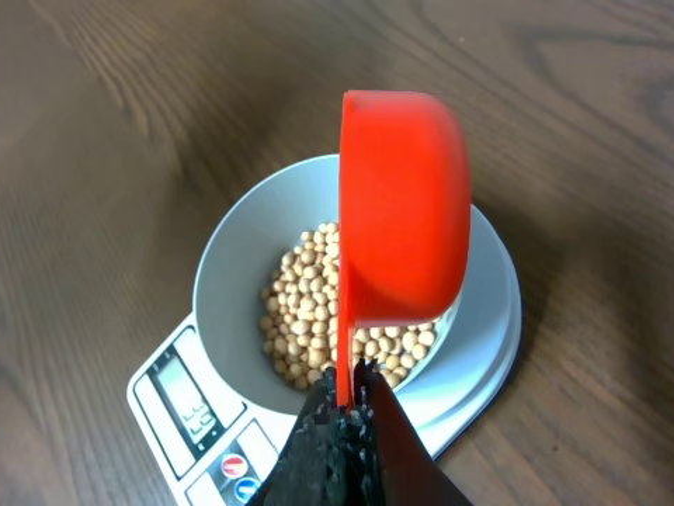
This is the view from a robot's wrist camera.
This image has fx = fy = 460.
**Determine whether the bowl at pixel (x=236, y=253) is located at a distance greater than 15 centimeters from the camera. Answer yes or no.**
yes

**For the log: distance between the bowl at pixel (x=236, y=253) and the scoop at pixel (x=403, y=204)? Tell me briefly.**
About 14.4 centimeters.

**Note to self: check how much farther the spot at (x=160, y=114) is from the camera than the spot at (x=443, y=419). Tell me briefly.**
My estimate is 20.9 centimeters.

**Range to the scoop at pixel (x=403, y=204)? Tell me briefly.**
It's about 9.6 centimeters away.

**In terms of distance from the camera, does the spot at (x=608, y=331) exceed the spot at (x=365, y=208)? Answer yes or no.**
yes

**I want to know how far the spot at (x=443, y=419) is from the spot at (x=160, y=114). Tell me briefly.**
roughly 35.8 centimeters

